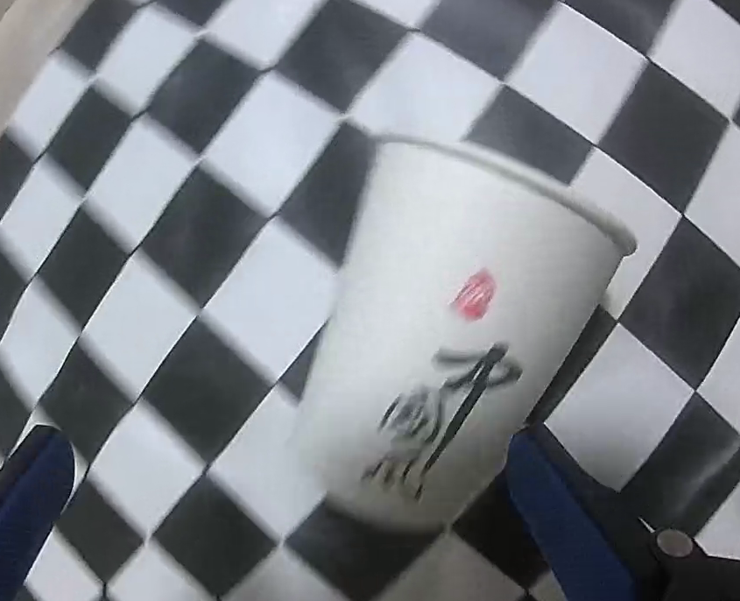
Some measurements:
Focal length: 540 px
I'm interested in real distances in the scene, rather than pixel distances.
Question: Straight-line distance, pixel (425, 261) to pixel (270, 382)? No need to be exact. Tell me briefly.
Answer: ~4 inches

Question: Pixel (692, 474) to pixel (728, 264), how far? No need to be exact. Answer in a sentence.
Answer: I'd say 3 inches.

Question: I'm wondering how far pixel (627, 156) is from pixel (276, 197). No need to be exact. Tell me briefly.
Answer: Somewhere around 5 inches.

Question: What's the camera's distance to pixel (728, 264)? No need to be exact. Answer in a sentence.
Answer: It's about 6 inches away.

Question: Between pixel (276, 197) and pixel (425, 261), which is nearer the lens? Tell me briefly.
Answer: Pixel (425, 261).

